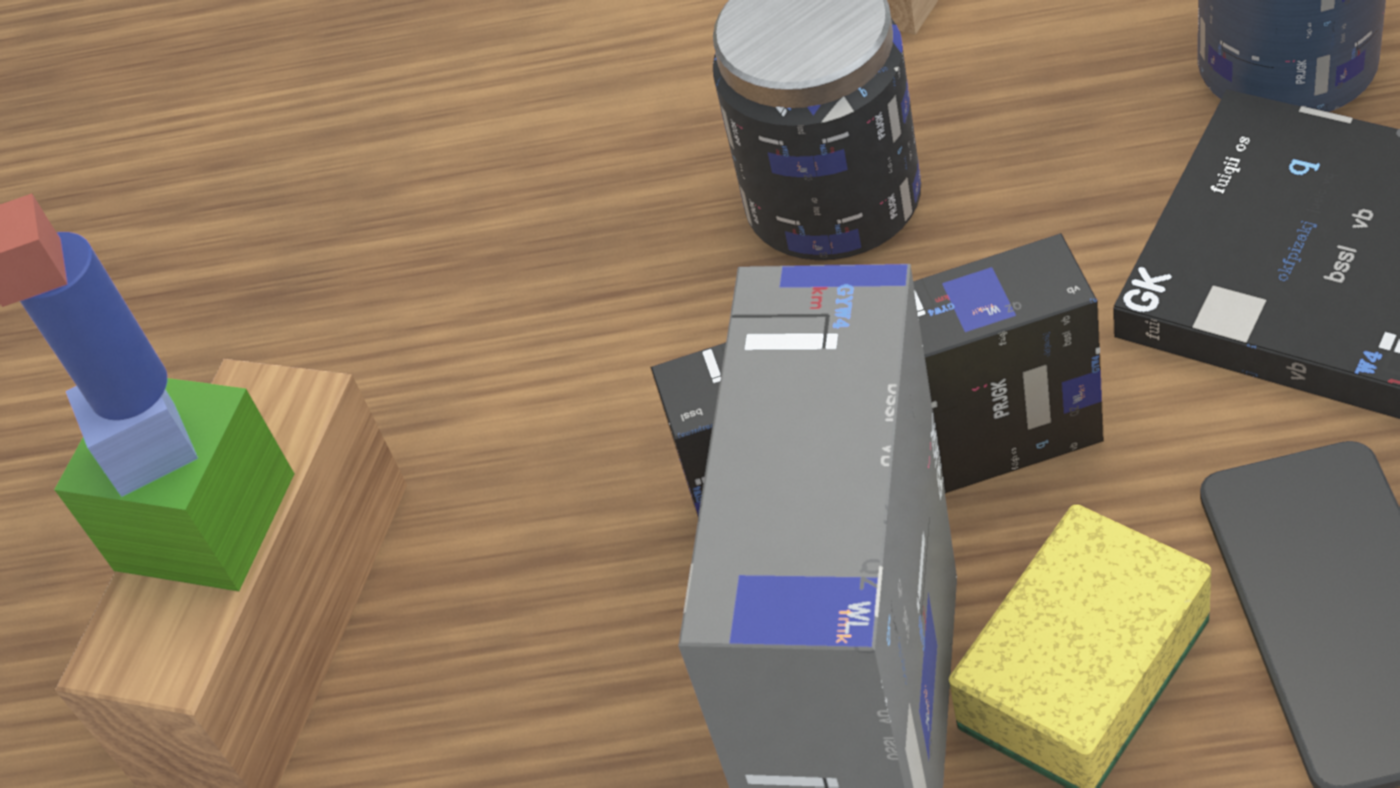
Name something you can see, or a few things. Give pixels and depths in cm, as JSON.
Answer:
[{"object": "block", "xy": [193, 501], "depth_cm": 75.0}, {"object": "box", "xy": [823, 539], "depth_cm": 62.1}]

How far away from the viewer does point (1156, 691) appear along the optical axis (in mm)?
775

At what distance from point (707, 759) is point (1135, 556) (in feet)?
0.59

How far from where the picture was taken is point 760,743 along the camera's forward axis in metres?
0.65

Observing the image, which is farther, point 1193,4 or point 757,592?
point 1193,4

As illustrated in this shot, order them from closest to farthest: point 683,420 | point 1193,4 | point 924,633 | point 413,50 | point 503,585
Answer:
point 924,633 < point 683,420 < point 503,585 < point 1193,4 < point 413,50

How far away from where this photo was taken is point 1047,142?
967 mm

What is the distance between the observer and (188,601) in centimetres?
79.0

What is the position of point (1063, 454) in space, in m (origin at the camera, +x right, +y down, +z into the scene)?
(0.150, 0.025, 0.857)

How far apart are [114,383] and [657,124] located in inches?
14.73

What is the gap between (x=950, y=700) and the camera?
2.620ft

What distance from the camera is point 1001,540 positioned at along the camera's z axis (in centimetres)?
83.9

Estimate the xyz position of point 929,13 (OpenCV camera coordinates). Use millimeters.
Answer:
(114, -189, 1032)

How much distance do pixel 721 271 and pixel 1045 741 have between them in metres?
0.30

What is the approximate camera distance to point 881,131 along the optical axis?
0.89 m

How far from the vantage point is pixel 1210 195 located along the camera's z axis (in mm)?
903

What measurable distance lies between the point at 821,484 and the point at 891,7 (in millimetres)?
446

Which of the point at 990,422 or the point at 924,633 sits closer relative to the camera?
the point at 924,633
